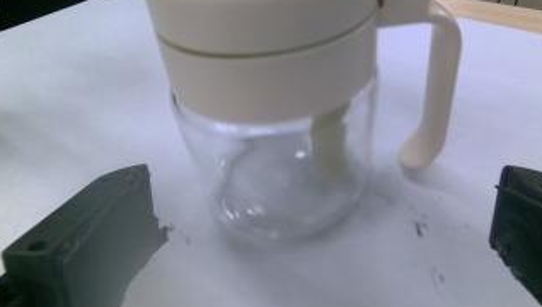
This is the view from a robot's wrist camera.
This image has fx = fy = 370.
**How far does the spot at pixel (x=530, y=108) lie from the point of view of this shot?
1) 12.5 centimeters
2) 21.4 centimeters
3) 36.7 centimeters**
2)

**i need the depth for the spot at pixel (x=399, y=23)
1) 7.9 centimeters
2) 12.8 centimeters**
2)

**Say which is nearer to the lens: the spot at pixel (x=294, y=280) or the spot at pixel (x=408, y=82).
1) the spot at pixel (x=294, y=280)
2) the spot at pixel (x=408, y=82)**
1)

